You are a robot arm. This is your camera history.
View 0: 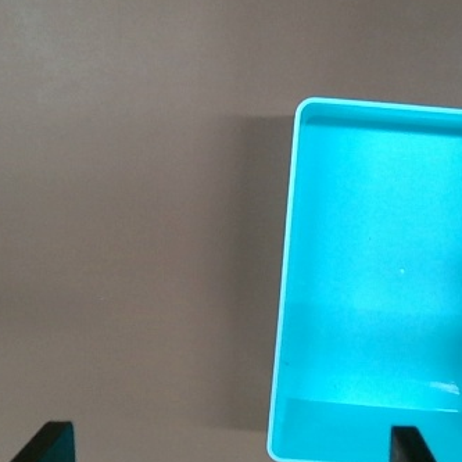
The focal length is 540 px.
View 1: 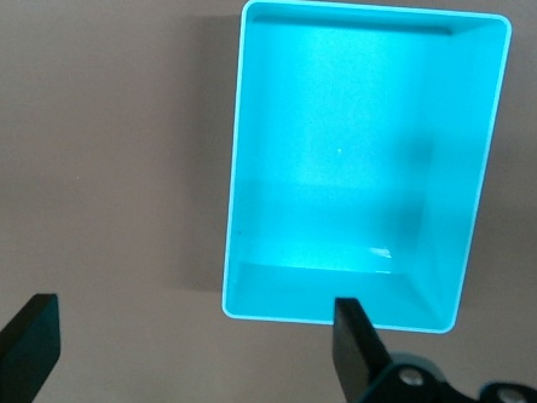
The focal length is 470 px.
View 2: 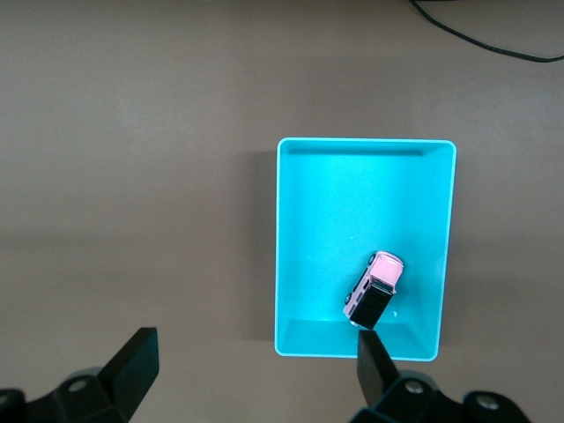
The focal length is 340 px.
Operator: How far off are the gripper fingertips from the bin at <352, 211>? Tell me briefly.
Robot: My estimate: 43.2 centimeters.
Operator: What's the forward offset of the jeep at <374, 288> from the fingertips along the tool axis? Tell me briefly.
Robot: About 35.2 centimeters.
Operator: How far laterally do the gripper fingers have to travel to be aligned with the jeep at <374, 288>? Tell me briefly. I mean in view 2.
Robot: Approximately 15.4 centimeters right.
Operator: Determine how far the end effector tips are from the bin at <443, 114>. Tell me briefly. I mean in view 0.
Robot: Roughly 34.4 centimeters.
